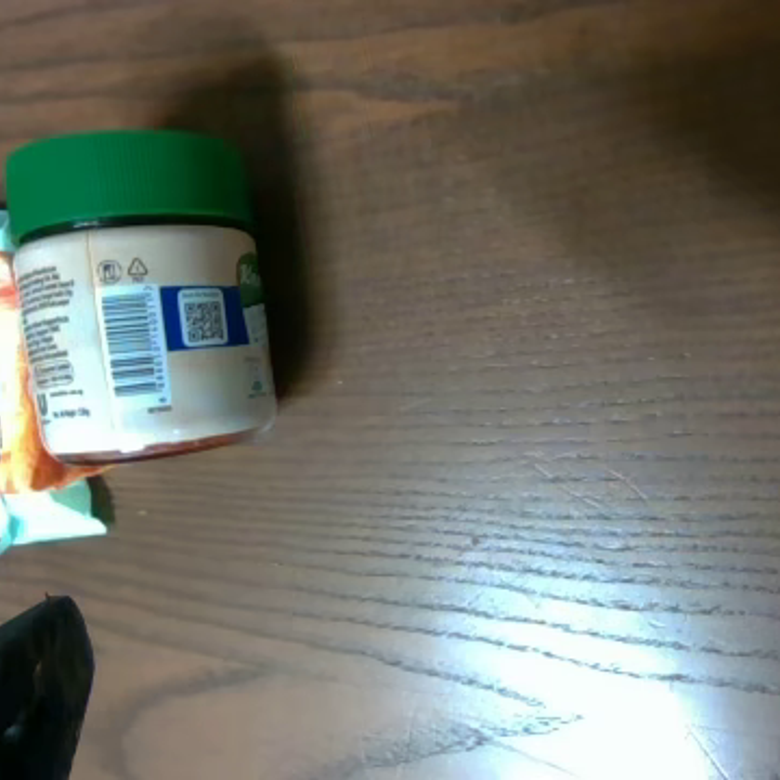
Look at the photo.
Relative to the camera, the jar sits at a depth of 18.0 centimeters.
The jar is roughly 6.2 centimeters across.
